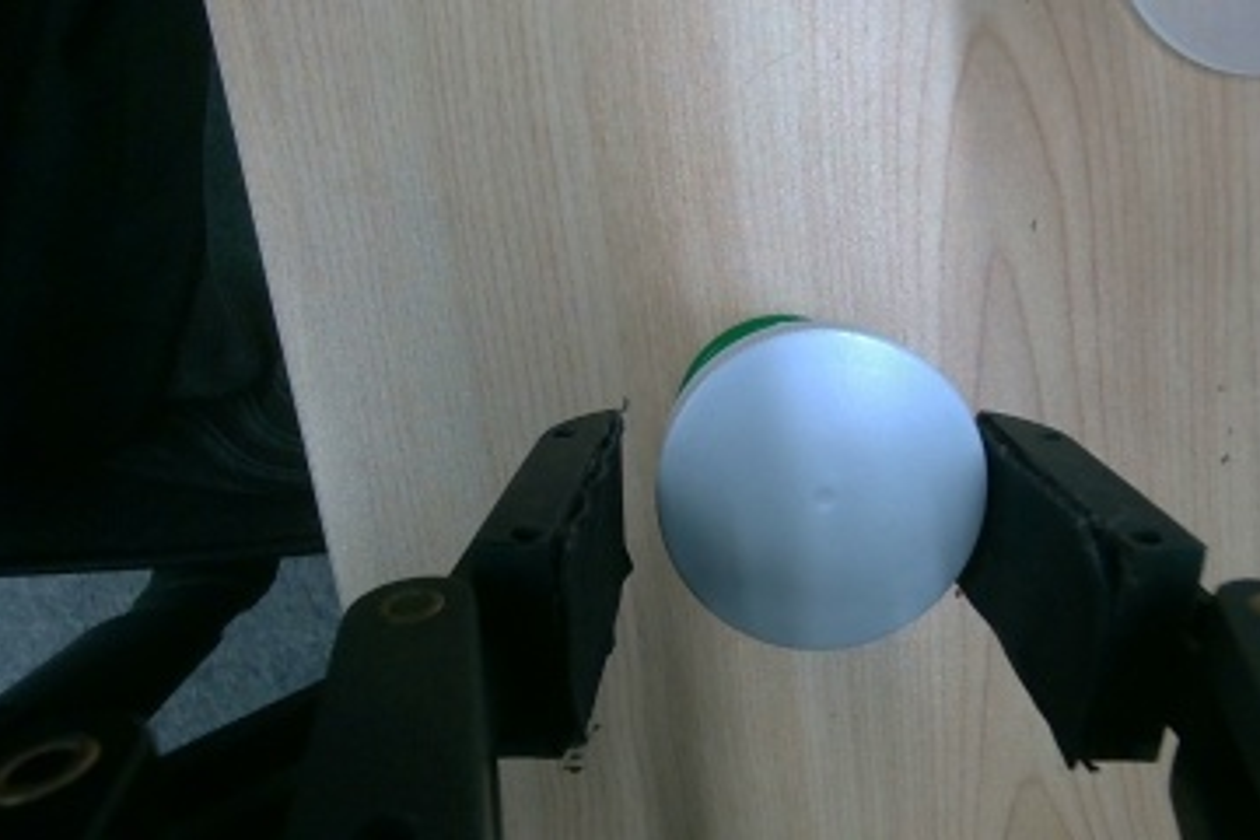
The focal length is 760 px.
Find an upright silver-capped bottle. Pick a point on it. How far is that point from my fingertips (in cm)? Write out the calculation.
Where the fingertips would meet: at (790, 463), depth ~ 11.2 cm
Upright silver-capped bottle: at (820, 509), depth ~ 8.4 cm
Ahead = object depth - fingertip depth = 8.4 - 11.2 = -2.8 cm
Right of the fingertips ~ 0.1 cm
Down from the fingertips ~ 0.3 cm
Straight-line distance = sqrt(ahead**2 + right**2 + down**2) = sqrt((-2.8)**2 + 0.1**2 + 0.3**2) = 2.8 cm
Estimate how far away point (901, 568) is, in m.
0.085
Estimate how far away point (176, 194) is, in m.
0.200
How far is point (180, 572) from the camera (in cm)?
37.5
